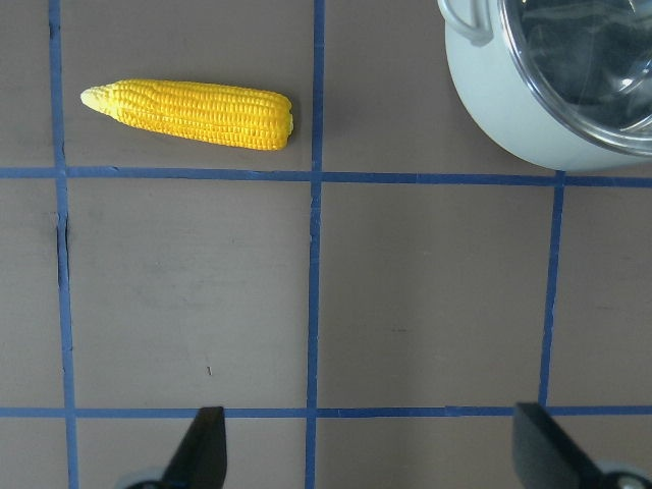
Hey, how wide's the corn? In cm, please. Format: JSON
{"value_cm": 5}
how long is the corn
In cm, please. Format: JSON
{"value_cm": 19}
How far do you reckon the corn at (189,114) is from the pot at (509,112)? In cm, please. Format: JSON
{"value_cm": 26}
